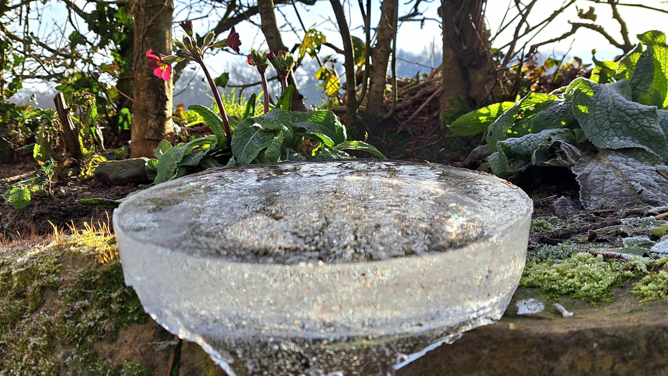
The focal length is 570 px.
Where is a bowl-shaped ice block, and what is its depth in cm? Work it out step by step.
Pixel: (324, 259)
Edges: (123, 266), (524, 256)
Size in pixels = √((524 - 123)² + (266 - 256)²) = 401 px
Physical size ≈ 22.7 cm
Depth = focal length · physical size / size in pixels = 570 · 22.7 / 401 = 32.3 cm
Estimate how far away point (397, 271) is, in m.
0.293
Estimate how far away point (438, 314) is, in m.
0.313
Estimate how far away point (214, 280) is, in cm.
30.4
